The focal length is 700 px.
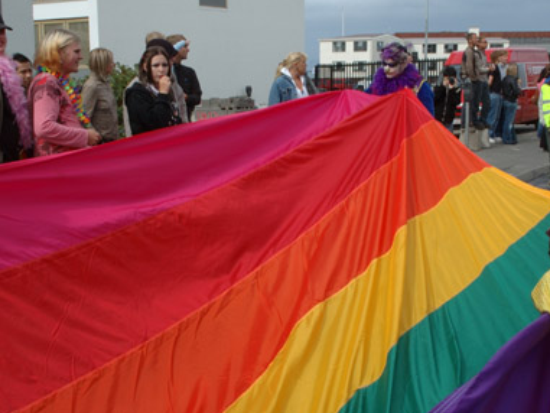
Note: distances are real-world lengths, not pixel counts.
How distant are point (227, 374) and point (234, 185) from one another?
41.6 inches

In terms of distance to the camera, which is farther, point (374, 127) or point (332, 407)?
point (374, 127)

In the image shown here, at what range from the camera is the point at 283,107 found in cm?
407

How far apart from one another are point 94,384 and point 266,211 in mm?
1216

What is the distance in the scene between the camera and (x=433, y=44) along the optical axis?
6549 cm

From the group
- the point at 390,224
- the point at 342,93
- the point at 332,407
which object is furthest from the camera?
the point at 342,93

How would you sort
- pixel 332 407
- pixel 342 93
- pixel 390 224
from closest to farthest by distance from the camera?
pixel 332 407 → pixel 390 224 → pixel 342 93

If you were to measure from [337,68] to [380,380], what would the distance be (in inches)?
940

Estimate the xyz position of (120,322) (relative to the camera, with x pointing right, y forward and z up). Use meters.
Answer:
(-0.67, 3.08, -0.51)

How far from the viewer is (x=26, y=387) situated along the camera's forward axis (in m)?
2.78

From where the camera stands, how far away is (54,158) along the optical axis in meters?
3.31

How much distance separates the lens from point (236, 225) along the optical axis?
3.50 metres

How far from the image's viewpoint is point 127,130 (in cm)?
567

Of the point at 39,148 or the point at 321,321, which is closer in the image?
the point at 321,321

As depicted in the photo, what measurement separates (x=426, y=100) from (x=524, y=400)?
7.01 metres

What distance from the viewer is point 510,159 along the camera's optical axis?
44.5 feet

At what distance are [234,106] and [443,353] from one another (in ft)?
52.7

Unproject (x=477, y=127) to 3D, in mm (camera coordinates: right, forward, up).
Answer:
(4325, 14916, 1684)

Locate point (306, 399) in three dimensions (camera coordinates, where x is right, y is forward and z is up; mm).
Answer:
(131, 2895, -790)

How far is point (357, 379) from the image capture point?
2981 millimetres

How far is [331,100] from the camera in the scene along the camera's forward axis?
4.35m

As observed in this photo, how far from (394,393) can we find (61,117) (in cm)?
289

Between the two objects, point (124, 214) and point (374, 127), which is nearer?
point (124, 214)
